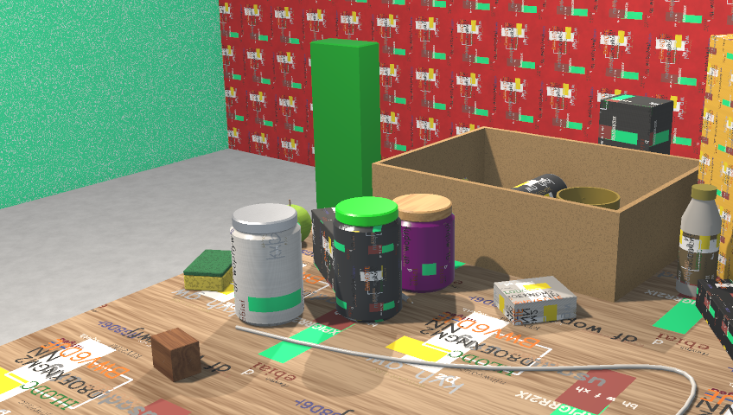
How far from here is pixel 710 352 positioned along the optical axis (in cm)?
106.2

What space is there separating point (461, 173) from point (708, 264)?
1.621ft

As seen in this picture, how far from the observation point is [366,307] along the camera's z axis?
3.755 feet

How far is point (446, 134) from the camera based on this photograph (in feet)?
13.714

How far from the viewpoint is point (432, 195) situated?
127.1 cm

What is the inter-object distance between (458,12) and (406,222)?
2907 millimetres

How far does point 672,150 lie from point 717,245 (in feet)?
7.969

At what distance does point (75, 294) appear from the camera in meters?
3.262

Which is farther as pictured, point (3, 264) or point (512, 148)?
point (3, 264)

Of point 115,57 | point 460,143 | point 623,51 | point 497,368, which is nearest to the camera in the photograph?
point 497,368

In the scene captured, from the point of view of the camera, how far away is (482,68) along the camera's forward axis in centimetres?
396.8

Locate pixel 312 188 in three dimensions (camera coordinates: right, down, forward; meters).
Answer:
(-0.253, -0.087, 4.411)

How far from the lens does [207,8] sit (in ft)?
16.083

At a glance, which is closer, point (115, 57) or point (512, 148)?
point (512, 148)

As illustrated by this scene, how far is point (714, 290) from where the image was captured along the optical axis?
3.722ft

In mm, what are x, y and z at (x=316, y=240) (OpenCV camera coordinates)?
(-69, 47, 1316)

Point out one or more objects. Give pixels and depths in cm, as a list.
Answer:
- jar (426, 242): 121.5 cm

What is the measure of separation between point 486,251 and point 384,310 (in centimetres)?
22.6
